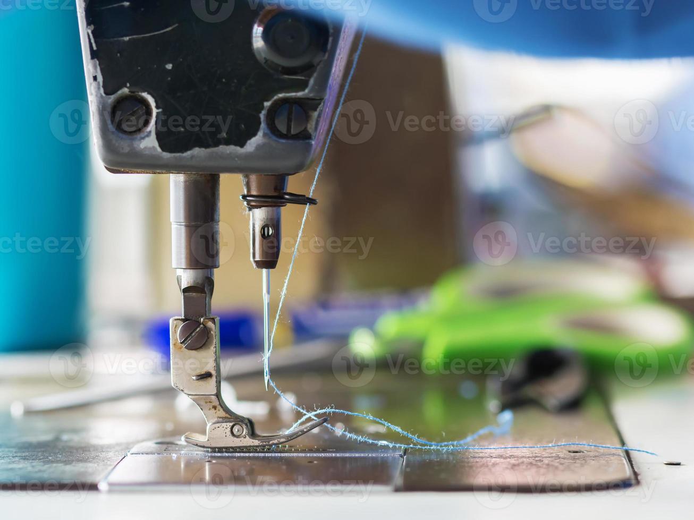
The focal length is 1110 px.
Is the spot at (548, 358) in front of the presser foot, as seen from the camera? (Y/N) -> N
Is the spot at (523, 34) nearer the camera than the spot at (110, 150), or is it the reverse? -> The spot at (110, 150)
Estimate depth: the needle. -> 23.4 cm
